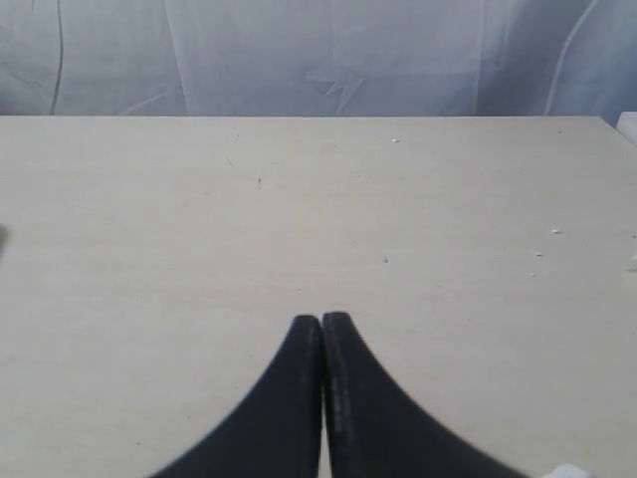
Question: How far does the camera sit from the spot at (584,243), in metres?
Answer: 0.434 metres

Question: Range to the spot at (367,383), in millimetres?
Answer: 84 millimetres

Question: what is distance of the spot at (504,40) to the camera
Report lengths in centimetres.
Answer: 74.0 centimetres

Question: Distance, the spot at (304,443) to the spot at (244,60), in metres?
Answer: 0.776 metres

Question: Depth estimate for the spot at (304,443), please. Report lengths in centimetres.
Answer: 6.7 centimetres

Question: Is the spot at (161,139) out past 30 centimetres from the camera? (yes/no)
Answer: Yes

